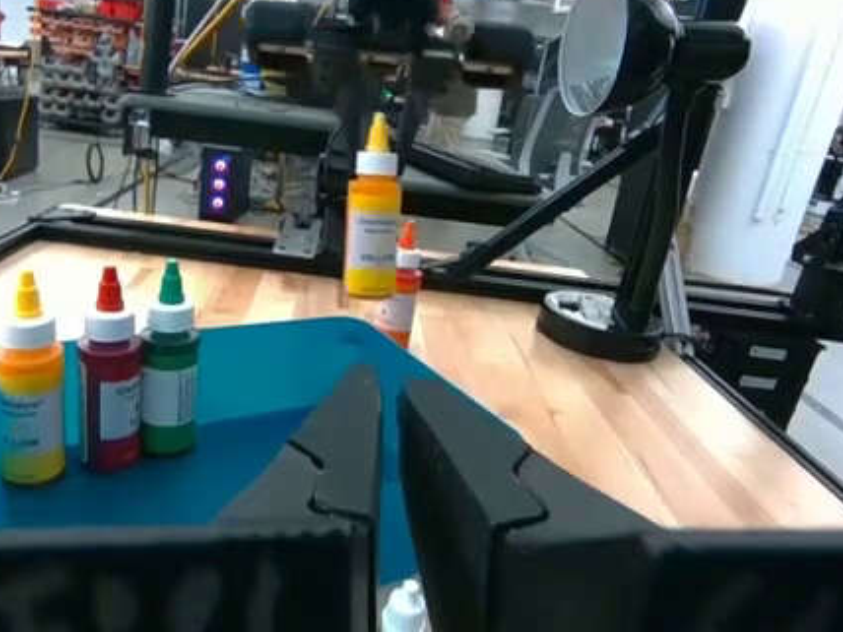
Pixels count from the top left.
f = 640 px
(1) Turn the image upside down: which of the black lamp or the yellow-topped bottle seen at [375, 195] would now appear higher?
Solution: The yellow-topped bottle
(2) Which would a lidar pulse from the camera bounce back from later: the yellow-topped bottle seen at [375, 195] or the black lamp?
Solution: The black lamp
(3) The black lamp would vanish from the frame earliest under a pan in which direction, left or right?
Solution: Left
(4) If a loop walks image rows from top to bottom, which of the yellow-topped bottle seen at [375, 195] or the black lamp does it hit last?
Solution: The yellow-topped bottle
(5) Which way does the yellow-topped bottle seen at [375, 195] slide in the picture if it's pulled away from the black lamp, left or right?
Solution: Left
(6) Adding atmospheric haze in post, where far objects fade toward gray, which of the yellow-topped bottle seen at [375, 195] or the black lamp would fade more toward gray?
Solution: The black lamp
